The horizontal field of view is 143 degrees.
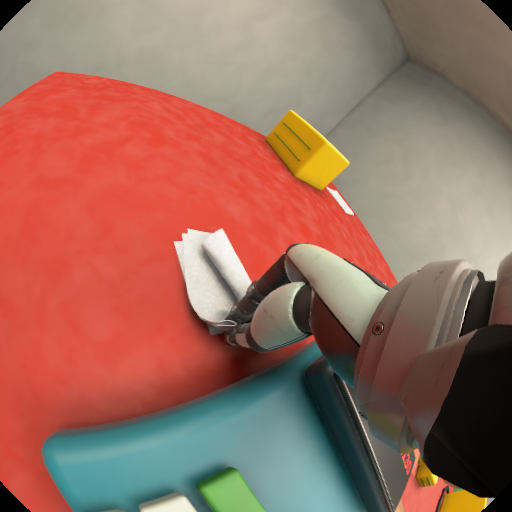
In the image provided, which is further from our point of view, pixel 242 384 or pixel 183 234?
pixel 183 234

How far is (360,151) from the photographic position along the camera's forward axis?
86.90 inches

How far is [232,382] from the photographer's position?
6.00 inches

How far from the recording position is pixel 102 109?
23.8 cm

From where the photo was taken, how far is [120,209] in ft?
0.581

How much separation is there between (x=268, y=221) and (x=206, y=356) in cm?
24.4

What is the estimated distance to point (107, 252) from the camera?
14.7 centimetres

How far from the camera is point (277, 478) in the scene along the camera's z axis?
77 mm

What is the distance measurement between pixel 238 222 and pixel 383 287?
23.9cm

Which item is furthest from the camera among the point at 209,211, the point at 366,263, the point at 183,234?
the point at 366,263

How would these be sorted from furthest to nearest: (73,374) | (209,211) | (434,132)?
(434,132)
(209,211)
(73,374)

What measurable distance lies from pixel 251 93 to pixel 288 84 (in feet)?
1.472

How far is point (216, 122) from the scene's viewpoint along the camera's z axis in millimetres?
512

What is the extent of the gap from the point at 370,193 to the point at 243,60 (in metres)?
2.059

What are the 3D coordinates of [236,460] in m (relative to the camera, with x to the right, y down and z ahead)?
(-0.011, 0.119, 0.077)

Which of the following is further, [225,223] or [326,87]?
[326,87]

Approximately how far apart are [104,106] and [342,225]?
0.732 meters

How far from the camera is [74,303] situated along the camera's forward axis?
107 millimetres

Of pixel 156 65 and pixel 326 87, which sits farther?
pixel 326 87

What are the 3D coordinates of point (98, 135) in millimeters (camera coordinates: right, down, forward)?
(-234, -179, 204)

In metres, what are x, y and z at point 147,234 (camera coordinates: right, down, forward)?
(-0.108, -0.021, 0.184)

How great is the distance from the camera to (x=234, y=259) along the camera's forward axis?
20.9cm

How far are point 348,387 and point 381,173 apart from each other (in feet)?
8.676
